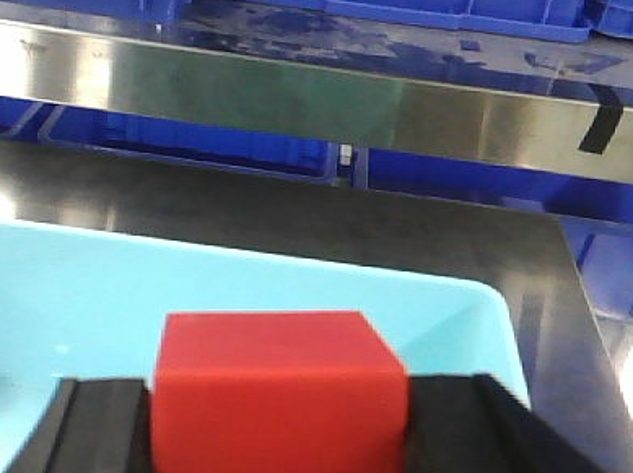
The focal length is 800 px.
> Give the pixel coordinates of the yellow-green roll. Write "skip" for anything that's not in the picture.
skip
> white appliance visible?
No
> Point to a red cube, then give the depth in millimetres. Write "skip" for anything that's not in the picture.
(275,451), 101 mm
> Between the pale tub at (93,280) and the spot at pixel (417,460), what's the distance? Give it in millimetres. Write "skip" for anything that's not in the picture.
303 mm
